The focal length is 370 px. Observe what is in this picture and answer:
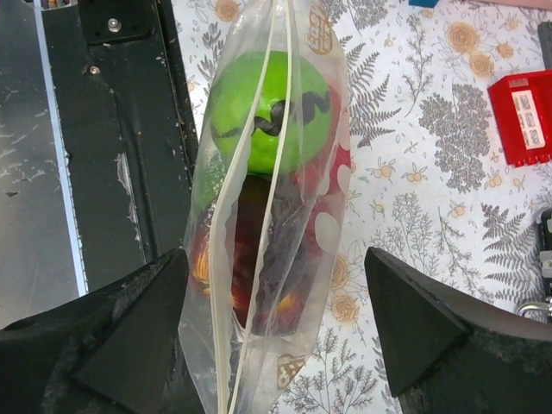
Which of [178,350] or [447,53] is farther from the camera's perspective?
[447,53]

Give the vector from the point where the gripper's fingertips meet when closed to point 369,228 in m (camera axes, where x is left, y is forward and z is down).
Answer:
(-0.102, 0.256, 0.003)

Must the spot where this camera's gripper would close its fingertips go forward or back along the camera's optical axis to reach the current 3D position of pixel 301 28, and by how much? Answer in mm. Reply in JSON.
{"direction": "forward", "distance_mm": 62}

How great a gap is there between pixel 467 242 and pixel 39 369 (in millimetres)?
433

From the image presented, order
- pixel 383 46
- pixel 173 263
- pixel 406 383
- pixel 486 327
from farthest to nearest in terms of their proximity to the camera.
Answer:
1. pixel 383 46
2. pixel 173 263
3. pixel 406 383
4. pixel 486 327

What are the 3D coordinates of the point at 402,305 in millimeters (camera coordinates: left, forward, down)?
(-36, 106, 28)

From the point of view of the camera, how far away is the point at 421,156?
0.422 m

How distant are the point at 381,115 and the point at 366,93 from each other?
0.101 feet

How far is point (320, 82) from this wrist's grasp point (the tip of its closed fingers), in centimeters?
11.8

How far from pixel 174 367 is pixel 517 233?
399 millimetres

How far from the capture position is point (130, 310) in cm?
9.2

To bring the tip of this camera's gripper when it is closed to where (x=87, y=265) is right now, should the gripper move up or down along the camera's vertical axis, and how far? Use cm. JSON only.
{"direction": "down", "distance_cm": 3.8}

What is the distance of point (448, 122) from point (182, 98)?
304mm

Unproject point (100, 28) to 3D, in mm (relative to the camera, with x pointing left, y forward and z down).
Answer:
(193, 409, -197)

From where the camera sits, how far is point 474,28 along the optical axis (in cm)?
45.3

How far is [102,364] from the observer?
0.257ft

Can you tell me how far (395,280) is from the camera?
0.367 ft

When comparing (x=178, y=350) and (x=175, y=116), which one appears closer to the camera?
(x=178, y=350)

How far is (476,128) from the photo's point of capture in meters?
0.433

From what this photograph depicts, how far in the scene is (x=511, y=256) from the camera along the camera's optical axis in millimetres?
413

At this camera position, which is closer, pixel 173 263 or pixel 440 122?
pixel 173 263

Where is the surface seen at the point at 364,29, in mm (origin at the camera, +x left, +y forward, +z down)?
(-105, 441, -210)

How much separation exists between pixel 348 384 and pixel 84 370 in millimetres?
359

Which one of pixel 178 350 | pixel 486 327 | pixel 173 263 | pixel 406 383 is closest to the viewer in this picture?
pixel 486 327

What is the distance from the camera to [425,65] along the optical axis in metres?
0.440

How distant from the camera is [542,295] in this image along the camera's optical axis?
408mm

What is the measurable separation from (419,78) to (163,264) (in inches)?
16.24
